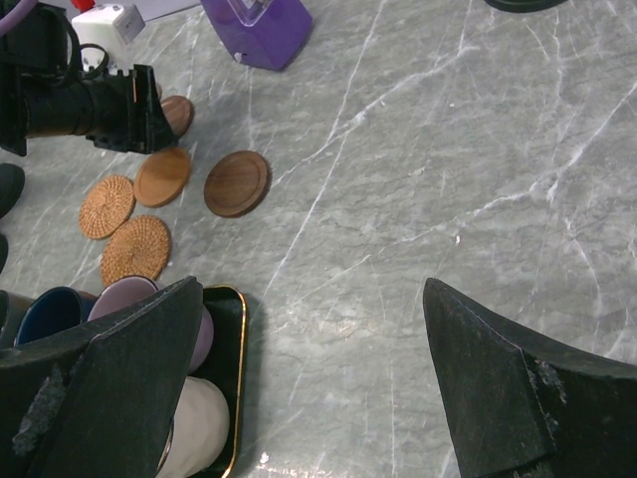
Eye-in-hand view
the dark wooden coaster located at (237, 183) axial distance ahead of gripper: 26.9 centimetres
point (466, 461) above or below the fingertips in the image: below
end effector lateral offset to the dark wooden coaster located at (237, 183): left: 10.4 centimetres
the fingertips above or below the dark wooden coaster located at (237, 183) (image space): below
